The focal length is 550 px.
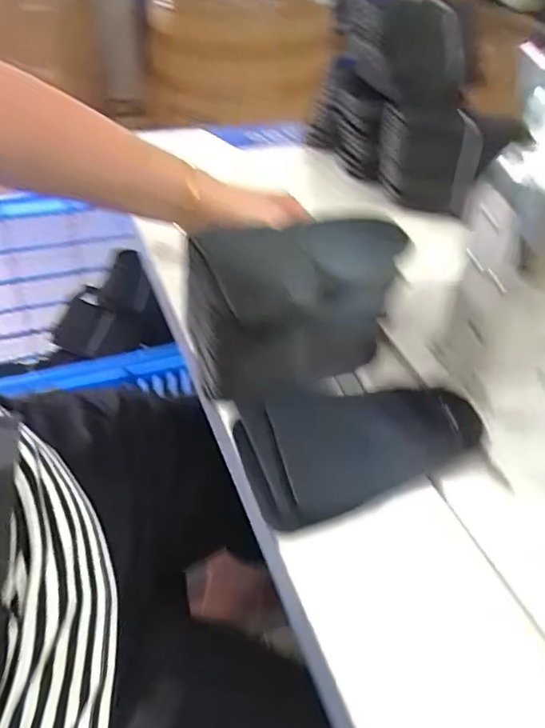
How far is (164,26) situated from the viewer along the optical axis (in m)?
2.052

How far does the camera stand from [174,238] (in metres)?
0.534

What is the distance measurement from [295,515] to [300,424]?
68mm

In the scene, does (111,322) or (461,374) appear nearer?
(461,374)

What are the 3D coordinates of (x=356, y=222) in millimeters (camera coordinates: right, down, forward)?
(63, -107, 414)

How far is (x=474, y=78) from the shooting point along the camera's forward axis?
690mm

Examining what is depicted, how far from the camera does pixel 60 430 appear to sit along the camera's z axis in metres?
0.454

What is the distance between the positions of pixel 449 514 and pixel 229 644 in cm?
23.1

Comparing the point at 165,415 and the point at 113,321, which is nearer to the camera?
the point at 165,415

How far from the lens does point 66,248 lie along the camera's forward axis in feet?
3.192

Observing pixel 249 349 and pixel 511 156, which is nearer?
pixel 511 156

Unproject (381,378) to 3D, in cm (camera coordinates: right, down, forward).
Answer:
(8.6, 1.2, 42.9)

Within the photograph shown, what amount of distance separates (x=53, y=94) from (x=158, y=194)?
9.8cm

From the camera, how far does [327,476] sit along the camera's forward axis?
13.93 inches

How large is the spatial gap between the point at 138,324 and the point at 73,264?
16.0cm

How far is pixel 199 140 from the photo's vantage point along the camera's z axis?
0.777 metres

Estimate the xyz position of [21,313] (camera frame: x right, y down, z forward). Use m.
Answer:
(-0.474, -0.096, 1.032)

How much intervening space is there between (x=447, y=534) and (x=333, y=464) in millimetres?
81

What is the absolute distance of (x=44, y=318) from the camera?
1044 millimetres

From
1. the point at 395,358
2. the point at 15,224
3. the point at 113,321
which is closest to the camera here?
the point at 395,358

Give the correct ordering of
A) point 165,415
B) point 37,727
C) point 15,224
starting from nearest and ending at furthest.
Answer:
1. point 37,727
2. point 165,415
3. point 15,224

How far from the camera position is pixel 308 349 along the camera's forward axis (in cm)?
37.6

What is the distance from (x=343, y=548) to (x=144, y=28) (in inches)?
96.37
